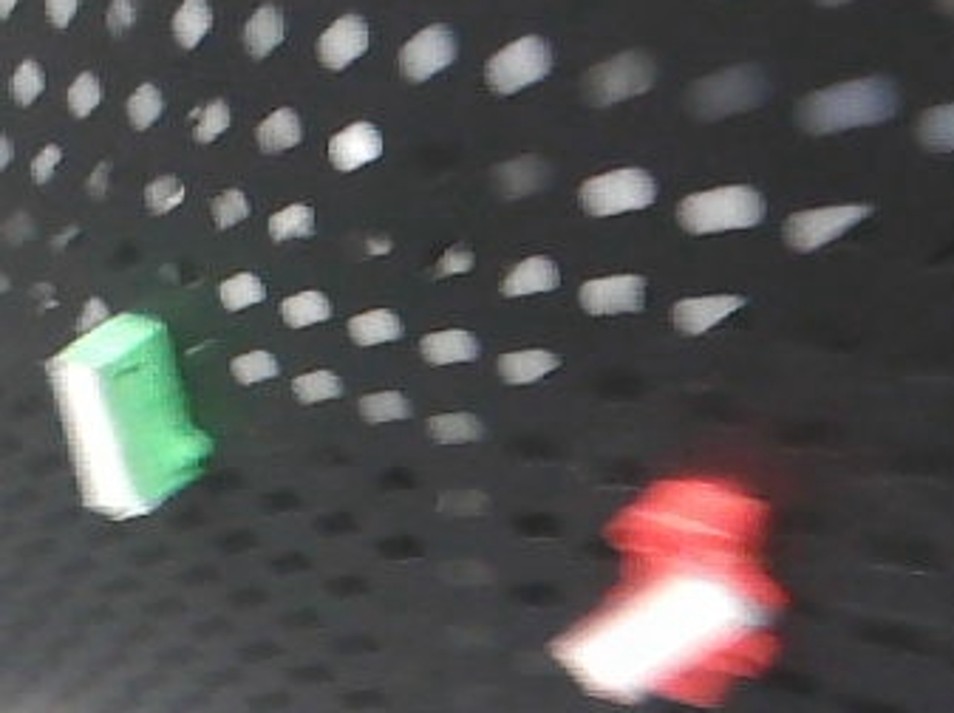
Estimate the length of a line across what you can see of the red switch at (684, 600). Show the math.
Real span ≈ 3.0 cm
Edge pixels: (625, 571), (777, 645)
Span in pixels = √((777 - 625)² + (645 - 571)²) = 169 px
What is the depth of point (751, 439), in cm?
21.9
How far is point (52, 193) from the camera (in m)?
0.30
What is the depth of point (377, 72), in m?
0.23
